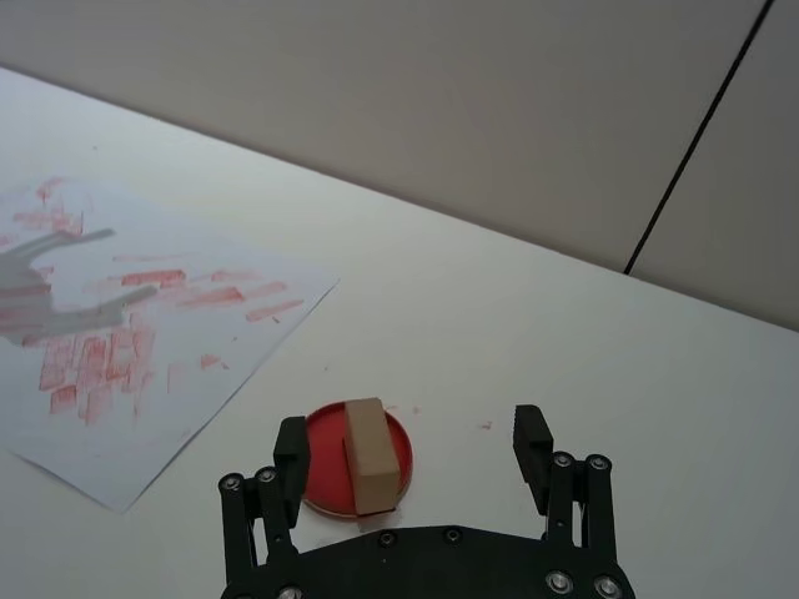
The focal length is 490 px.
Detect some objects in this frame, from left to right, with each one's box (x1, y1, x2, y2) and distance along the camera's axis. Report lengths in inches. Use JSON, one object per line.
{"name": "white paper sheet", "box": [0, 177, 336, 512], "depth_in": 12.8}
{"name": "red round ink pad", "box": [305, 402, 413, 518], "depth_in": 9.9}

